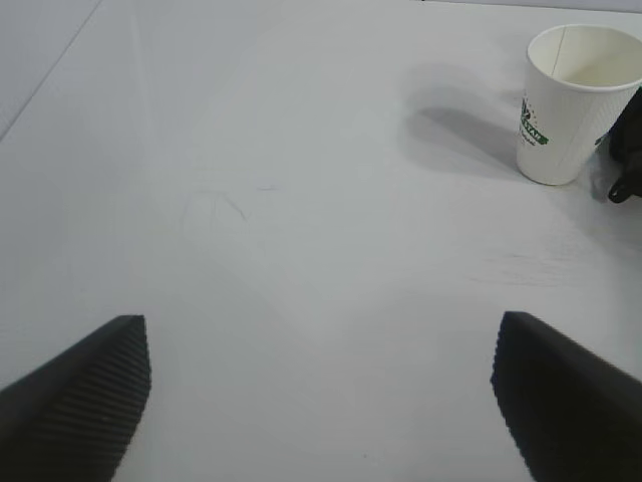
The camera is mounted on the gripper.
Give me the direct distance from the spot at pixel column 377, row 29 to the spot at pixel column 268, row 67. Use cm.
About 14.7 cm, straight-line.
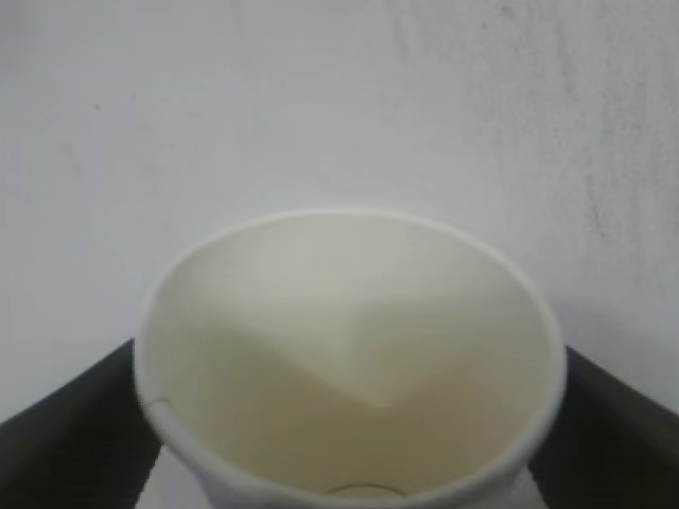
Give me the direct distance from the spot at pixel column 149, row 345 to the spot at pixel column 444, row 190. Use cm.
About 9.1 cm, straight-line.
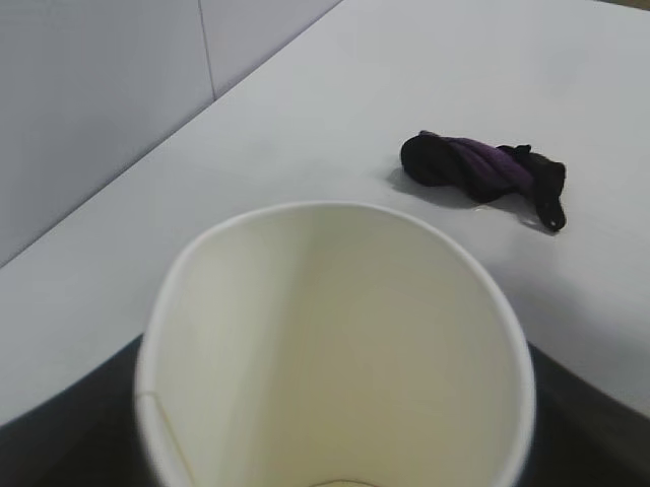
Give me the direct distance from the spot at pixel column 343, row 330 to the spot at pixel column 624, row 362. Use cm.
About 23.4 cm, straight-line.
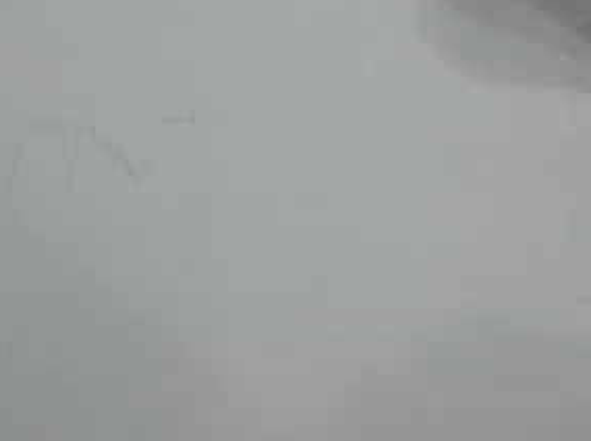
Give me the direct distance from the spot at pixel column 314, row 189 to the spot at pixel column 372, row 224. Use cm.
About 3.0 cm, straight-line.
